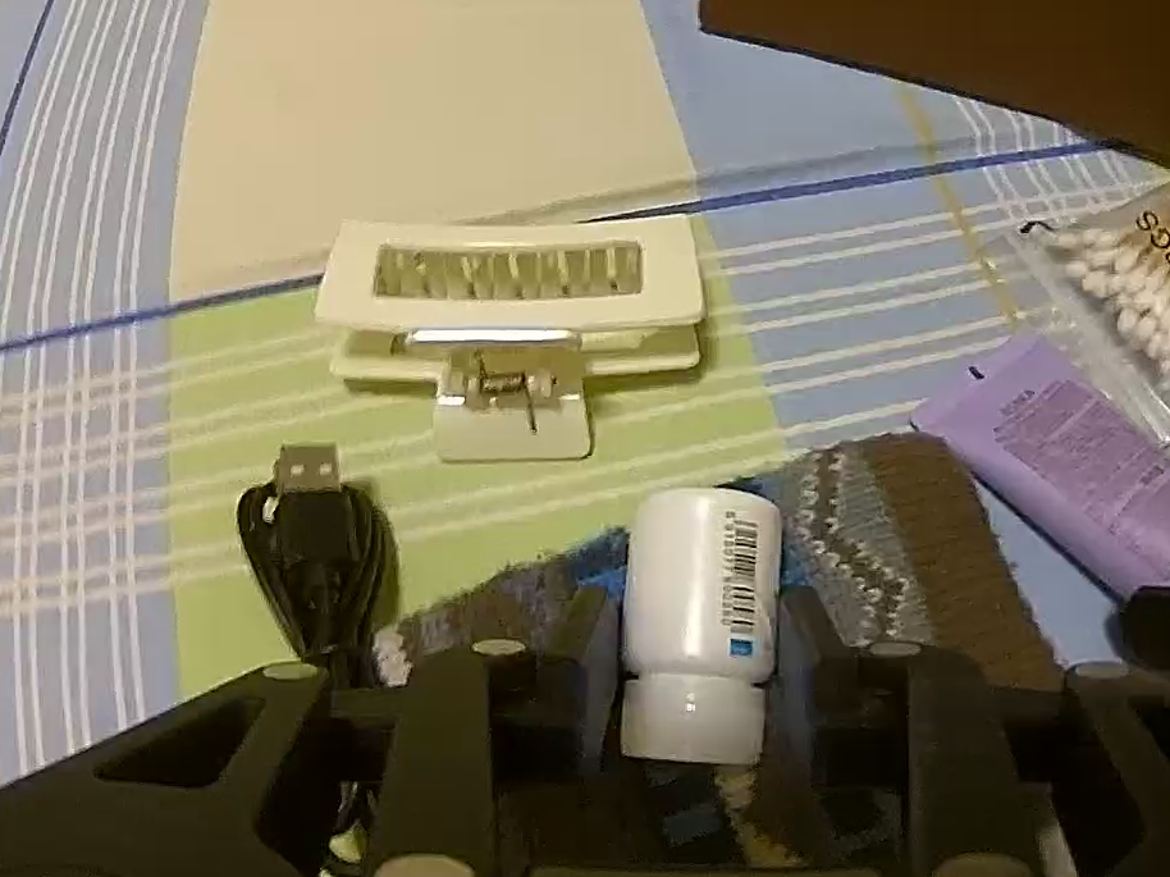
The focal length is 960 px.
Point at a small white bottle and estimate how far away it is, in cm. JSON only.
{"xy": [705, 552], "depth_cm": 14.7}
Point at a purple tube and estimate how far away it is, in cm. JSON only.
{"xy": [1025, 419], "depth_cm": 20.8}
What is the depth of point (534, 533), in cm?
20.4
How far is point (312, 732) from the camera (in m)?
0.08
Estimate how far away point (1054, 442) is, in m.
0.20
